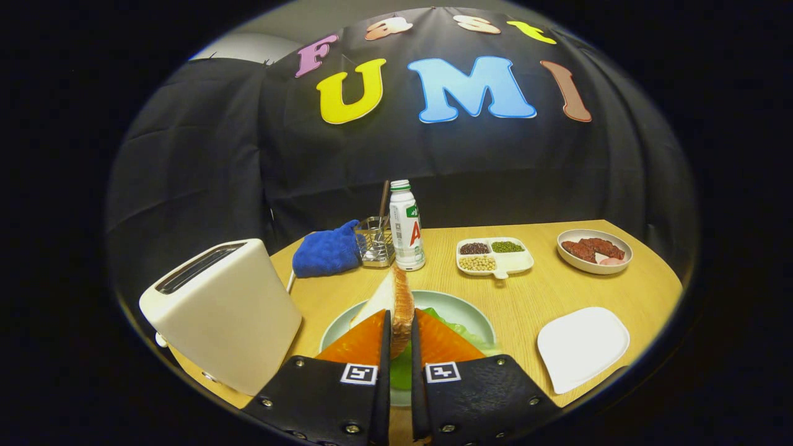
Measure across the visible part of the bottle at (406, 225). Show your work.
Actual size: about 5.8 cm
Edges: (390, 228), (419, 223)
Size in the image = sqrt((419 - 390)^2 + (228 - 223)^2) = 29 px
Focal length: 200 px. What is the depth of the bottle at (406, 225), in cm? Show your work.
Distance = focal length * actual size / size in the image = 200 * 5.8 / 29 = 40.0 cm
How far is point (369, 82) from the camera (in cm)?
53.3
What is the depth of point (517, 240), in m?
0.439
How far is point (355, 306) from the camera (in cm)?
25.7
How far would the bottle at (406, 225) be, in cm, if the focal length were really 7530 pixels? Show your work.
Distance = focal length * actual size / size in the image = 7530 * 5.8 / 29 = 1506.0 cm
